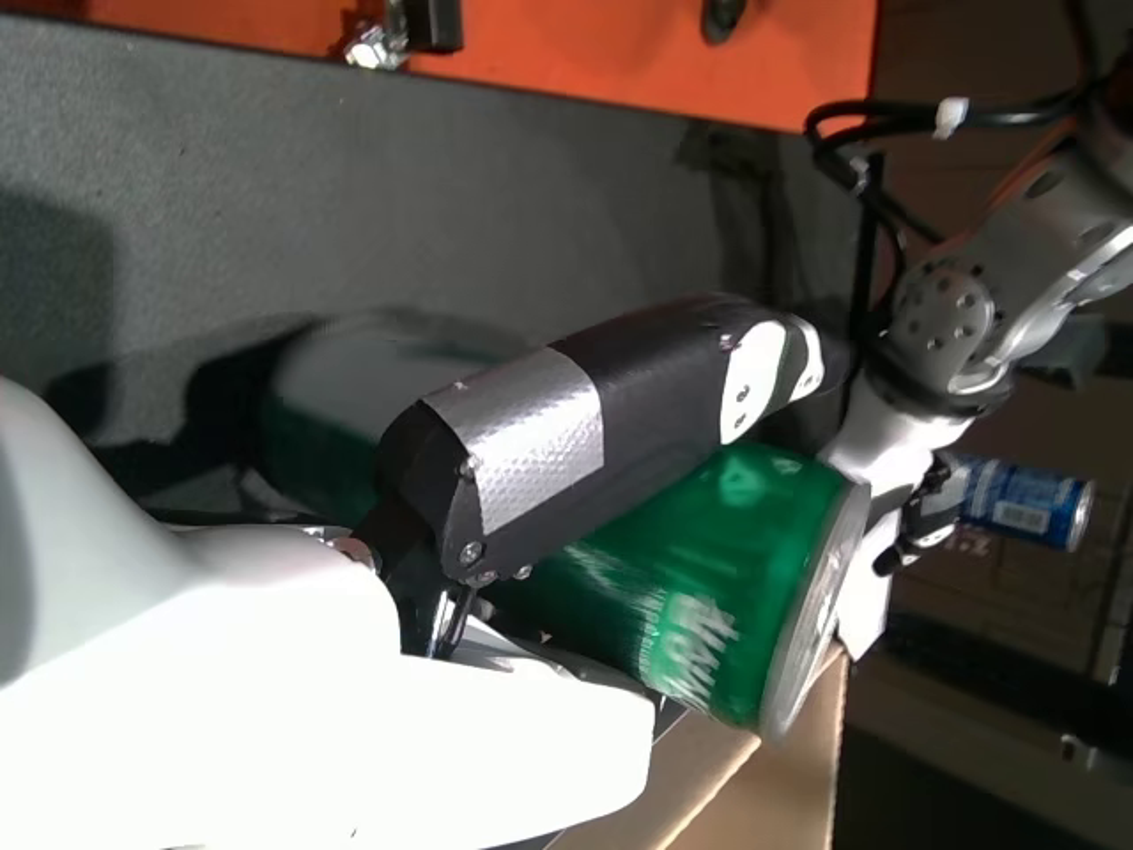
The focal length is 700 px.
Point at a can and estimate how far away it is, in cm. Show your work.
Location: (1040, 505)
Opposite edges: (1011, 536), (1028, 467)
Apparent size = sqrt((1028 - 1011)^2 + (536 - 467)^2) = 71 px
Physical size ≈ 5.1 cm
Depth = focal length * physical size / apparent size = 700 * 5.1 / 71 = 50.3 cm
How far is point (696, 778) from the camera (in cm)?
21.2
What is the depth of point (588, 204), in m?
0.254
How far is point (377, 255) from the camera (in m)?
0.196
